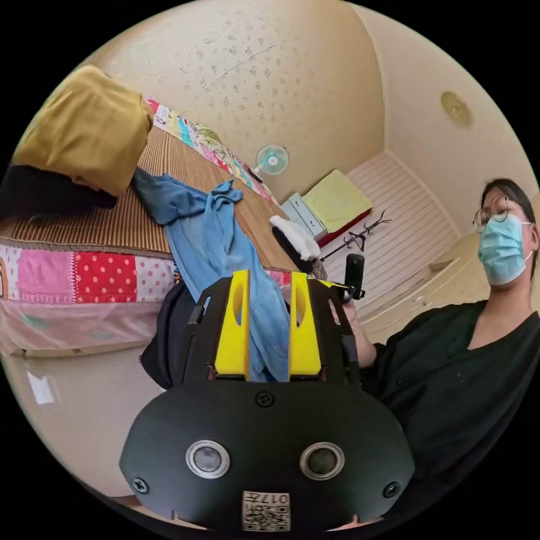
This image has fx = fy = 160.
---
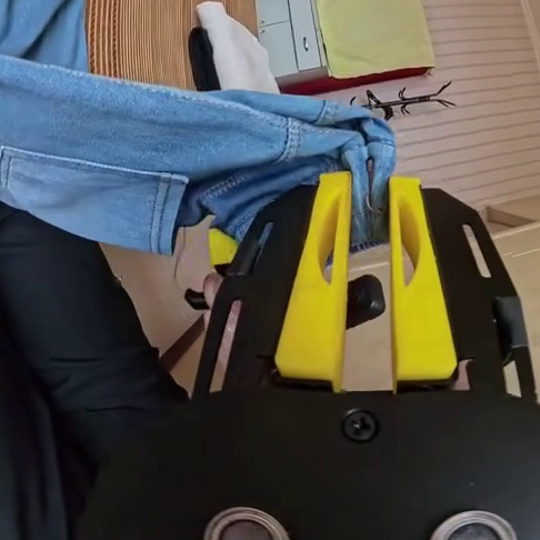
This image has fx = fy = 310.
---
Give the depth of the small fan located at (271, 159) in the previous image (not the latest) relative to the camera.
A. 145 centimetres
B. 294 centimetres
A
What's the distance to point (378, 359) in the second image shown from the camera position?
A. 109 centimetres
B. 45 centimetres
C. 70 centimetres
A
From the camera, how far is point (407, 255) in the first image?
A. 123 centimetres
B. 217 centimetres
B
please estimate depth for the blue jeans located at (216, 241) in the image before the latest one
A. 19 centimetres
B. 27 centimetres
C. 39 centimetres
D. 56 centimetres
C
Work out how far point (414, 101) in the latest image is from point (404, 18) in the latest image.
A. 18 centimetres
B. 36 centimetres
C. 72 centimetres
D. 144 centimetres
C
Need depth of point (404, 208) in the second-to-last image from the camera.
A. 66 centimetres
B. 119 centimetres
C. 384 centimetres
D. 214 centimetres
D
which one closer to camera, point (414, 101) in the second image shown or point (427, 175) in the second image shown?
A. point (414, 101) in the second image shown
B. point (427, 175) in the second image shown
A
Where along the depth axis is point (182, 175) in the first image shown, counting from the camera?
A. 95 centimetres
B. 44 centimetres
B
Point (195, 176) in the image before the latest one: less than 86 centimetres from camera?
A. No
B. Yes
B
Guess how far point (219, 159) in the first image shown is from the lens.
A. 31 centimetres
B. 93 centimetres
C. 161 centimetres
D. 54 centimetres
B
